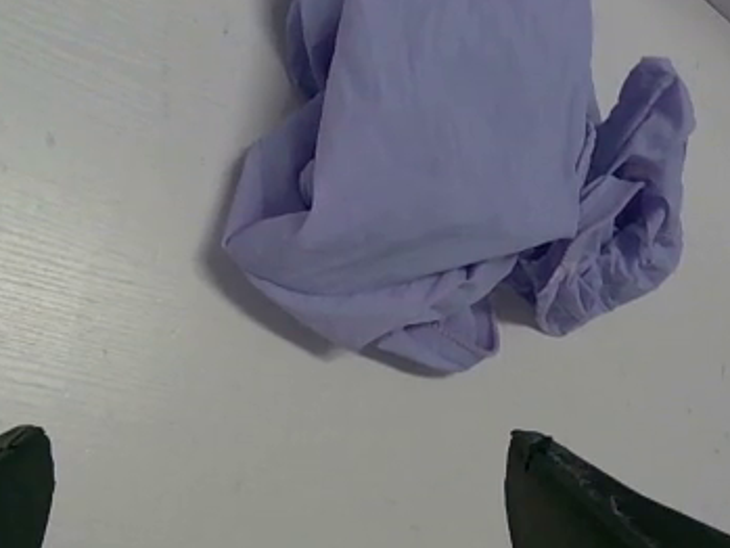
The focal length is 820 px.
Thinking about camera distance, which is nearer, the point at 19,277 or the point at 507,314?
the point at 19,277

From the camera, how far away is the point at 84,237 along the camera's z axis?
380 mm

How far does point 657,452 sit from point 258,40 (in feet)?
1.417

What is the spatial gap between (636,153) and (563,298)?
105 millimetres

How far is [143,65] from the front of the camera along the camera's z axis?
0.413 metres

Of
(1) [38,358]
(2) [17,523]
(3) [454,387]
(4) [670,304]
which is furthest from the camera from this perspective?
(4) [670,304]

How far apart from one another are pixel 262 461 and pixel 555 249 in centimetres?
21.5

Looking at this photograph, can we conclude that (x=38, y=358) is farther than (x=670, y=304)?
No

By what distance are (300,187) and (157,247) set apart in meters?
0.078

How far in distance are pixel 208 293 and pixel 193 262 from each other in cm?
1.7

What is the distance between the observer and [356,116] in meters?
0.401

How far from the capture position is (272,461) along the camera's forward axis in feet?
1.394

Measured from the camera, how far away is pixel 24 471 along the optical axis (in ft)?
0.428

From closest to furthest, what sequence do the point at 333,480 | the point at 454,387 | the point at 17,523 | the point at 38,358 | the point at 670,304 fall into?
the point at 17,523 < the point at 38,358 < the point at 333,480 < the point at 454,387 < the point at 670,304

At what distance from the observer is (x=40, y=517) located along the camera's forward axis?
0.451 feet

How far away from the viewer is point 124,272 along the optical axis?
389 mm

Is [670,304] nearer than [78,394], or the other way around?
[78,394]

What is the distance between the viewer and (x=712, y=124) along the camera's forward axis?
76.2 centimetres

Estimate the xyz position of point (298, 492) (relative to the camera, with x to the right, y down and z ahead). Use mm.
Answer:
(-36, 117, 432)

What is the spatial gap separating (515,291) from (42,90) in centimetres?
32.5

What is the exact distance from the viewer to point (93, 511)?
36.0 centimetres

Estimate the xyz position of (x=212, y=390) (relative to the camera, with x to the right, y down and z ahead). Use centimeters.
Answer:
(-7.7, 5.9, 40.9)

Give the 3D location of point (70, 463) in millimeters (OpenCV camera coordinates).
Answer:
(-134, 86, 357)
